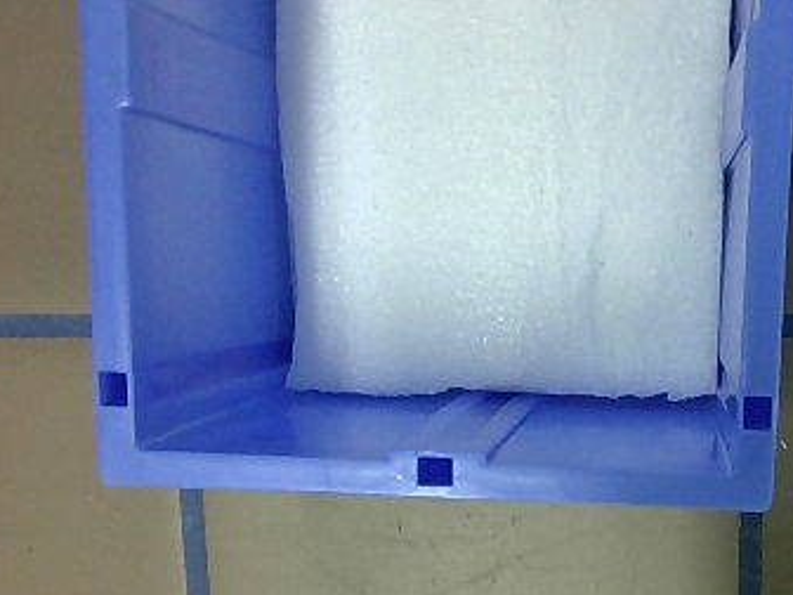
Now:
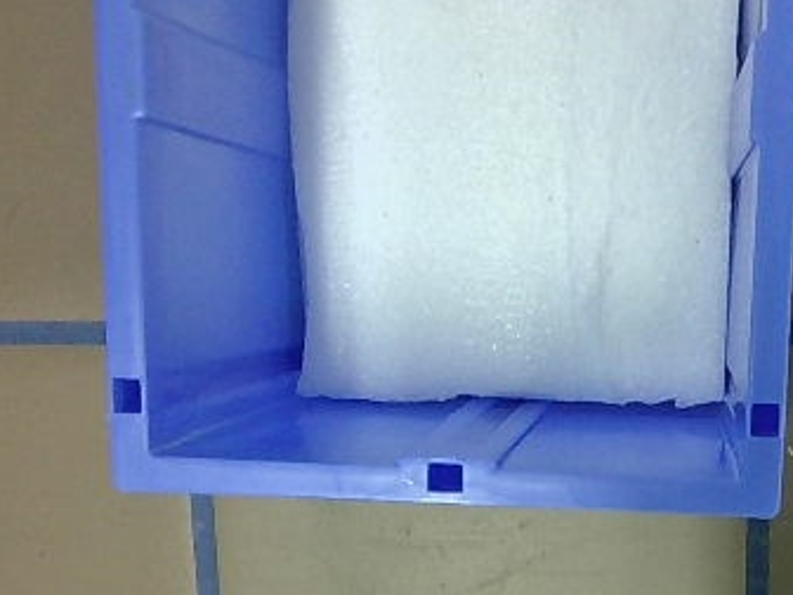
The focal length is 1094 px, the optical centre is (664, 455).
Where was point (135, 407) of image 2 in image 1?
[121, 400]
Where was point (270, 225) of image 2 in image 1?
[258, 217]
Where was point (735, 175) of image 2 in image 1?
[727, 167]
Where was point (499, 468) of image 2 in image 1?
[489, 462]
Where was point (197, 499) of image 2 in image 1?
[185, 493]
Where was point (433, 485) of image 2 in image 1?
[422, 479]
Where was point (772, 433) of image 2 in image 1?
[765, 426]
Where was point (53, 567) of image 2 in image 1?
[40, 563]
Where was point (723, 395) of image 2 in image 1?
[715, 388]
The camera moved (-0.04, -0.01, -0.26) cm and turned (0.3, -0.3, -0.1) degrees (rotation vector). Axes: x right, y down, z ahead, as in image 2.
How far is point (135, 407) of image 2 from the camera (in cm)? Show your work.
Match in image 1: (121, 400)
Lens distortion: small
Corrected for the turn = (121, 400) rotated by (-0.3, 0.3, 0.1) degrees = (128, 405)
Shift in x = 128 - 135 = -7 px, too small to triangulate
Depth by eye ≈ 32.5 cm
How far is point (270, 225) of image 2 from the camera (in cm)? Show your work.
Match in image 1: (258, 217)
Lens distortion: small
Corrected for the turn = (258, 217) rotated by (-0.3, 0.3, 0.1) degrees = (265, 223)
Shift in x = 265 - 270 = -5 px, too small to triangulate
Depth by eye ≈ 40.6 cm
